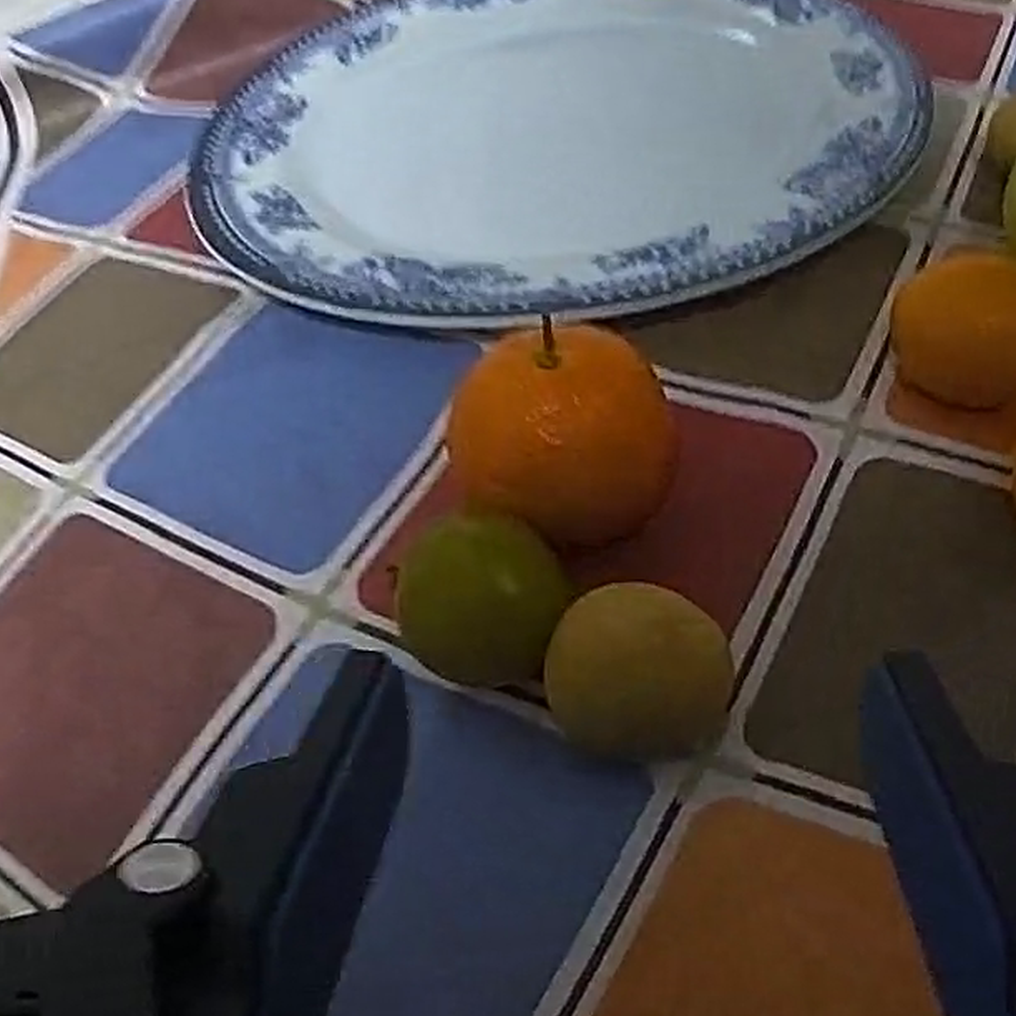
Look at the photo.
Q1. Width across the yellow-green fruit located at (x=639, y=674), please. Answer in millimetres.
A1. About 28 mm

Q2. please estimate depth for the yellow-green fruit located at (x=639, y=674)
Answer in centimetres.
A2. About 14.6 cm

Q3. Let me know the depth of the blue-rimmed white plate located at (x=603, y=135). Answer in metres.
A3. About 0.288 m

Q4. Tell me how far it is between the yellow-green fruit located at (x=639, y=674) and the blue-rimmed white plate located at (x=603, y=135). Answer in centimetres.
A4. About 18.5 cm

